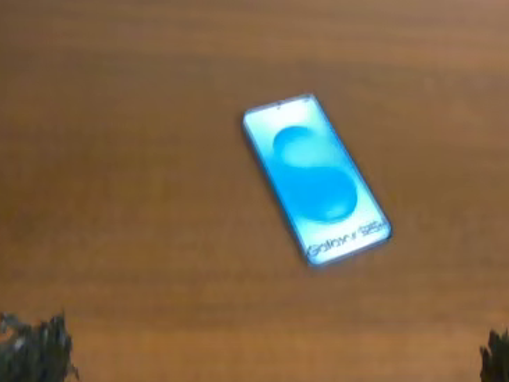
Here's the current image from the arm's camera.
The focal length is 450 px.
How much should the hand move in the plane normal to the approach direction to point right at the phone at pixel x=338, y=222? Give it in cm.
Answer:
4.2 cm right, 10.8 cm down
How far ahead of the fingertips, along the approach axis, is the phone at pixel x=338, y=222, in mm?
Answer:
roughly 247 mm
